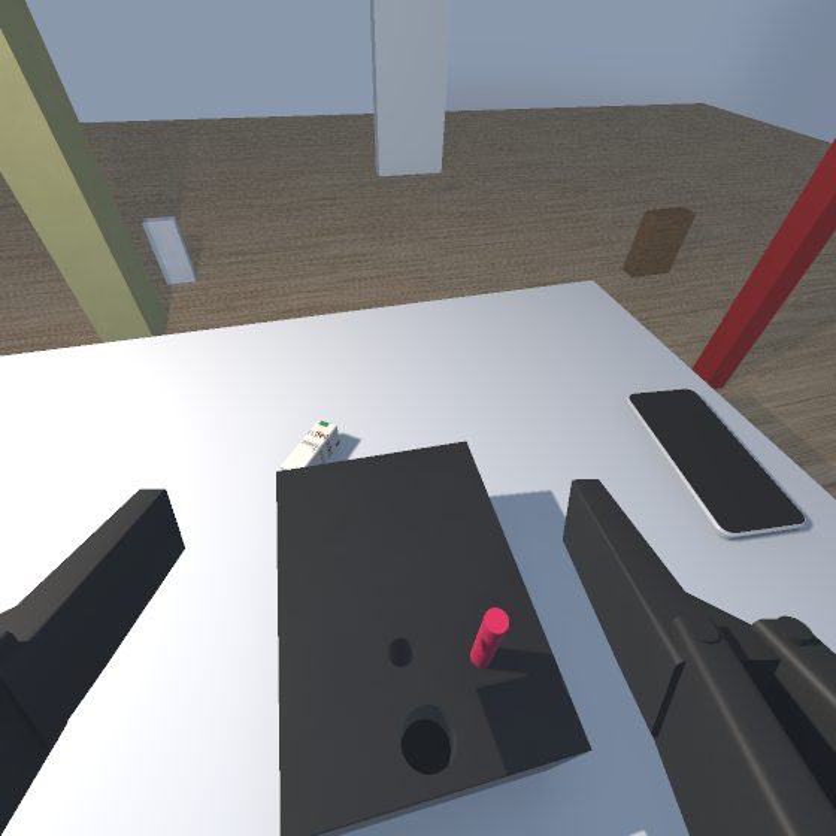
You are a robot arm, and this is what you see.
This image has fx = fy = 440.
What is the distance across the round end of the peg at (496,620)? 0.4in
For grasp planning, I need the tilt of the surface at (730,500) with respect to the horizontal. 0 degrees
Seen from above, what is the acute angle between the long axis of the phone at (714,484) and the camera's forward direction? 11 degrees
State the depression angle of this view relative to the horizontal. 46 degrees
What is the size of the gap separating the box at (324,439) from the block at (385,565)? 1.2in
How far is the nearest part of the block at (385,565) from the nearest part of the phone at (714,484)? 6.9in
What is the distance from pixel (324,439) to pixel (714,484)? 12.1in
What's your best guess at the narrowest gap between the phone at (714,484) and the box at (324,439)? 10.5in
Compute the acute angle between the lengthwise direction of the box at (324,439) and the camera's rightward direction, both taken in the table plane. 67 degrees
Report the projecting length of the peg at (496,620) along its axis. 1.8in
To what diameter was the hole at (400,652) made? 0.5in
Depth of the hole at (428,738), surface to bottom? 1.2in
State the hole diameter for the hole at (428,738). 0.9in
